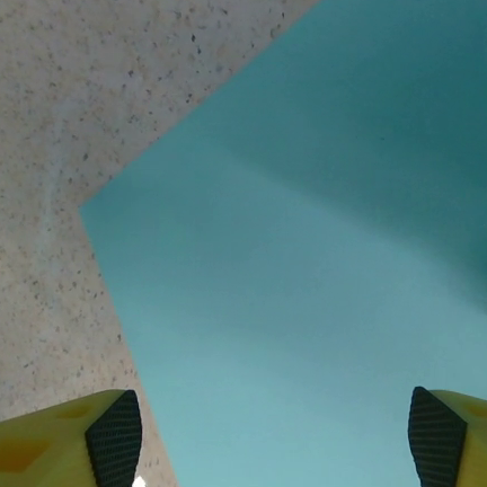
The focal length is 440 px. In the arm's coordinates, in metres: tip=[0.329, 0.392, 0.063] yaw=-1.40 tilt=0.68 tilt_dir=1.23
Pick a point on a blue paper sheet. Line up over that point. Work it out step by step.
Blue paper sheet: at (375, 220)
Going straight down, the gripper lands at: (371, 339)
Error right in the picture: about 0.001 m
Error up in the picture: about 0.036 m
Picture right, in the arm's axes = (cos(yaw), sin(yaw)) = (cos(-1.40), sin(-1.40)) = (0.170, -0.985)
Picture up, in the arm's axes = (-sin(yaw), cos(yaw)) = (0.985, 0.170)
Move = error right * picture right + error up * picture up = 0.001 * (0.170, -0.985) + 0.036 * (0.985, 0.170) = (0.036, 0.005) m
Target = tip + move = (0.329, 0.392) + (0.036, 0.005) = (0.365, 0.397) m
Distance to move = sqrt(0.036^2 + 0.005^2) = 0.036 m
Lined up already (within 0.02 m)? 0.036 >= 0.02, so no
